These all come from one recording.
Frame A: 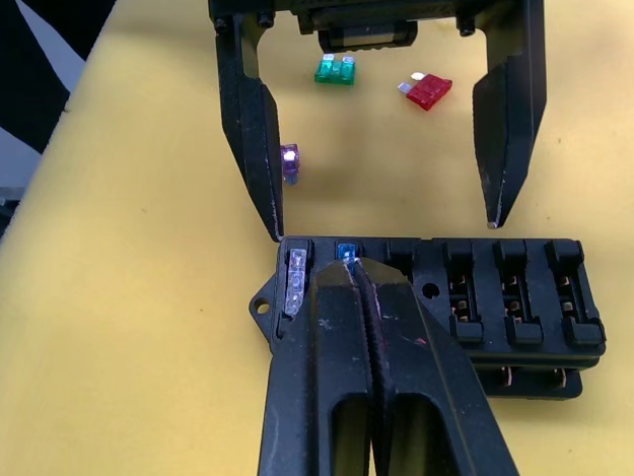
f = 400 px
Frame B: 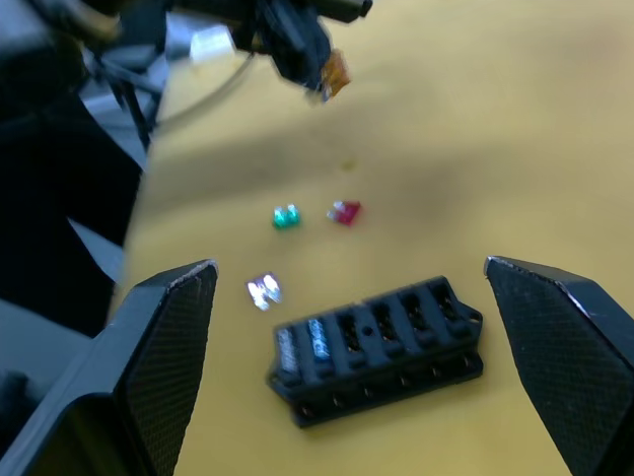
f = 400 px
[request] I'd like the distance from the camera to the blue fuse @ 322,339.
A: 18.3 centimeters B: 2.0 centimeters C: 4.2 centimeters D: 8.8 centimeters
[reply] A
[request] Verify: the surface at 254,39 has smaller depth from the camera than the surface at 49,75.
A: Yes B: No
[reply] A
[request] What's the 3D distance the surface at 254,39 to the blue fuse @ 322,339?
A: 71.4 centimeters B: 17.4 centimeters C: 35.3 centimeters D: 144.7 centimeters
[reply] B
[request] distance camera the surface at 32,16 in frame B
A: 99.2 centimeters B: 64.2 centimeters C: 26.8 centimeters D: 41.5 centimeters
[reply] C
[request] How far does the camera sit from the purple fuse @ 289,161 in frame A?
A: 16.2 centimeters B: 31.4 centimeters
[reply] A
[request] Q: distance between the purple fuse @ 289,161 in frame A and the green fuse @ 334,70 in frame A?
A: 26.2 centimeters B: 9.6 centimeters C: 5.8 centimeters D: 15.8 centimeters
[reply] C
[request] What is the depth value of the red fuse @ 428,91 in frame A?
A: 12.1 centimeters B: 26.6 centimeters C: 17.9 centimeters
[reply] C
